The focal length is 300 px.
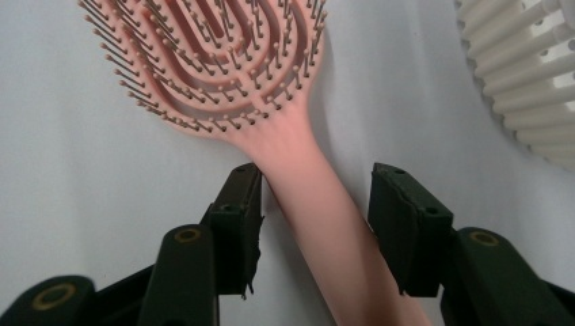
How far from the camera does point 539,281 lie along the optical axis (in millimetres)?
52

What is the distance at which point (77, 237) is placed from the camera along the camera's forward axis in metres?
0.115

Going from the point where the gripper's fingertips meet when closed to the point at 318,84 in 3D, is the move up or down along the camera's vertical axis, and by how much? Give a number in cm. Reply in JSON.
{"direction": "up", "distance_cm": 3.7}

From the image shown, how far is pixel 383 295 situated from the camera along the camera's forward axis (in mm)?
80

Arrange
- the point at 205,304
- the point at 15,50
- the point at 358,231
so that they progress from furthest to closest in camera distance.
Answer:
the point at 15,50, the point at 358,231, the point at 205,304

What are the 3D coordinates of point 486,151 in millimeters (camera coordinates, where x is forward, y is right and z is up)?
(116, 79, 5)

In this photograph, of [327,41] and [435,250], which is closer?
[435,250]

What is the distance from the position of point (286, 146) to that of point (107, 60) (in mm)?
84

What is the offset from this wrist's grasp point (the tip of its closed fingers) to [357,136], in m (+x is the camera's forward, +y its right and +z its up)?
(0.004, 0.019, 0.017)

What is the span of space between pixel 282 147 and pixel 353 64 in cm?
5.3

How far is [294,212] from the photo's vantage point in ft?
0.282

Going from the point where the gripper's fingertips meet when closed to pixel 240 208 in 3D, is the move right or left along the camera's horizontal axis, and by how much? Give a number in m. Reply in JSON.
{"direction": "left", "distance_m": 0.020}

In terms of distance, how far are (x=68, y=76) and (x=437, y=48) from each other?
0.146 m

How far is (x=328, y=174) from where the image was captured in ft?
0.288

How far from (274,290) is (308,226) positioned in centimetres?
4.6

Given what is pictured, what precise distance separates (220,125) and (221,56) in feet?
0.070

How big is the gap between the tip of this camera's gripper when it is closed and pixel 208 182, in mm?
40

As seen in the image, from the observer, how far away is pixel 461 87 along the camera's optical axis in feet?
0.381

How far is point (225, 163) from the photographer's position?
0.116 m

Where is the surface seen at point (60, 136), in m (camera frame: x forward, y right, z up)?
(0.115, -0.089, 0.010)

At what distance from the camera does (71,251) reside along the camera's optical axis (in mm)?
115

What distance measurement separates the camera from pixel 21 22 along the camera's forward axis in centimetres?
11.5

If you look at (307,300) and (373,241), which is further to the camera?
(307,300)

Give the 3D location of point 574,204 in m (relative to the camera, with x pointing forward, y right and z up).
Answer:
(0.117, 0.115, -0.017)

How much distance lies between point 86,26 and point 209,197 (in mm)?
83

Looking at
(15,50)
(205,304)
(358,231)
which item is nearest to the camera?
(205,304)
